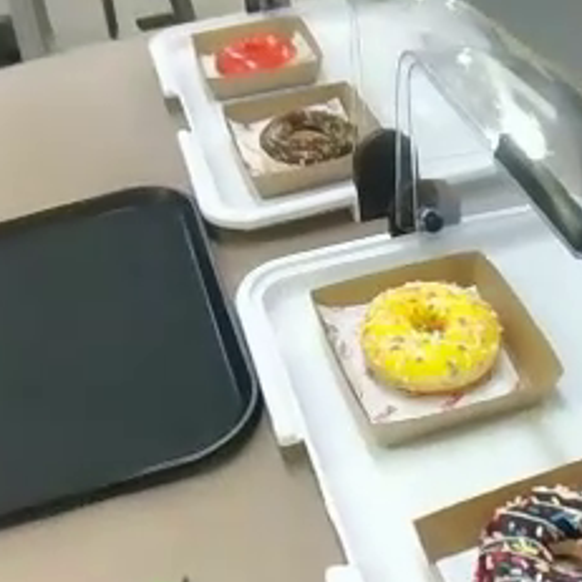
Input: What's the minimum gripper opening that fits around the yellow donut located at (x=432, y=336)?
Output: About 3.5 in
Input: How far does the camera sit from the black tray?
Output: About 24.8 in
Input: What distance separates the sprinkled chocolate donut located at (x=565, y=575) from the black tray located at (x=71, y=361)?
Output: About 15.3 in
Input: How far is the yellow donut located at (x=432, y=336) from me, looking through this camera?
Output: About 22.6 in
